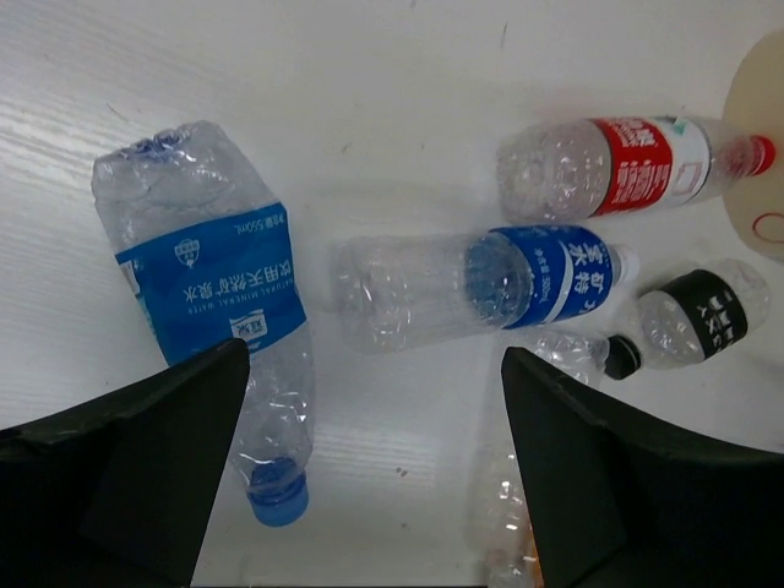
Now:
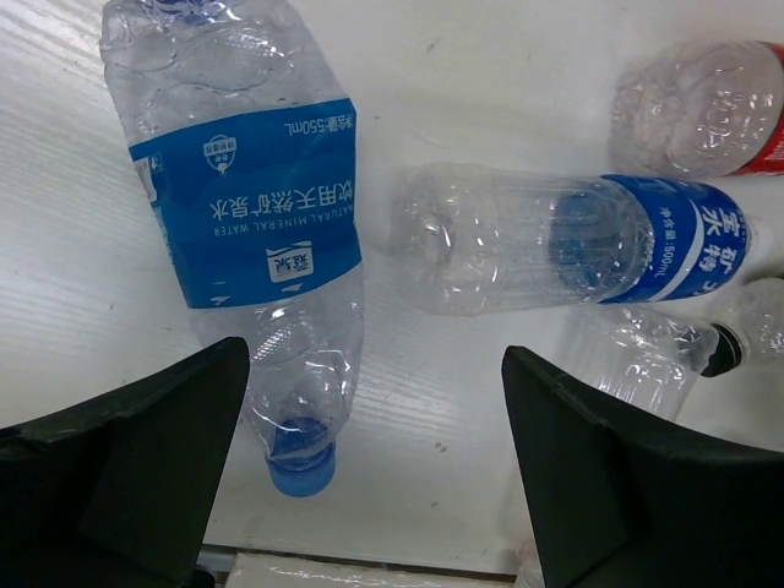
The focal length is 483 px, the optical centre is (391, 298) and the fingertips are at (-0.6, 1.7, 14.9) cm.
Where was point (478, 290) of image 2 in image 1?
[398, 331]
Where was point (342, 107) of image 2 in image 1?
[275, 209]
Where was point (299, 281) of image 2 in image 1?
[257, 340]
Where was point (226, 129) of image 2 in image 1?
[190, 234]
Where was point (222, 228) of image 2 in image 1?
[194, 307]
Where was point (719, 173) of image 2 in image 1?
[583, 216]
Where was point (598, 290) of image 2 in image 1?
[497, 319]
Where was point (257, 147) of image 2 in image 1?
[215, 245]
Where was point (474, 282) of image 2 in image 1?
[394, 325]
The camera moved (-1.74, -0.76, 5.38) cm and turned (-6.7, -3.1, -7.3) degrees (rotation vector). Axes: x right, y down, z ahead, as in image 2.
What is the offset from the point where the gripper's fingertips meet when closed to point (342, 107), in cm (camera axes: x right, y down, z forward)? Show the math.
In image 1: (275, 209)
Lens distortion: small
Without the rotation = (275, 209) rotated by (6.7, 3.1, 7.3) degrees = (315, 138)
Shift in y = 138 − 107 = 31 px
Pixels from centre = 138 − 298 = -160 px
Depth = (focal length × move down − pixels from centre × move ahead) / shift = (483 × (-0.76) − (-160) × 5.38) / 31 = (-367.08 − (-860.8)) / 31 = 493.72 / 31 = 15.9 cm
Right of the camera = (x − centre x) × depth / focal length = (342 − 391) × 15.9 / 483 = -1.6 cm
Down from the camera = (y − centre y) × depth / focal length = (107 − 298) × 15.9 / 483 = -6.3 cm
Offset = (right, down, depth) − fingertips = (-1.6, -6.3, 15.9) − (-0.6, 1.7, 14.9) = (-1.0, -8.0, 1.0) cm
Is that point where the fingertips would close? no
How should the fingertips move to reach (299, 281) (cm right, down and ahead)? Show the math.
In image 1: (257, 340)
Lens distortion: small
Without the rotation = (257, 340) rotated by (6.7, 3.1, 7.3) degrees = (284, 268)
Shift in x = 284 − 299 = -15 px
Pixels from centre = 284 − 391 = -107 px
Depth = (focal length × move right − pixels from centre × move ahead) / shift = (483 × (-1.74) − (-107) × 5.38) / (-15) = (-840.42 − (-575.66)) / (-15) = -264.76 / (-15) = 17.7 cm
Right of the camera = (x − centre x) × depth / focal length = (299 − 391) × 17.7 / 483 = -3.4 cm
Down from the camera = (y − centre y) × depth / focal length = (281 − 298) × 17.7 / 483 = -0.6 cm
Offset = (right, down, depth) − fingertips = (-3.4, -0.6, 17.7) − (-0.6, 1.7, 14.9) = (-2.8, -2.3, 2.8) cm
Is that point where the fingertips would close? no
